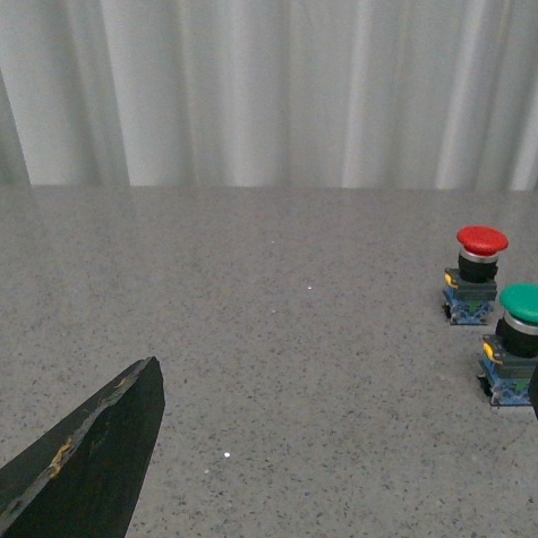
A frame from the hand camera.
For the fingers to line up with the green button at pixel (523, 340), the hand should shift 13 cm right.
The approach depth from the fingertips to the green button at pixel (523, 340) is about 14 cm.
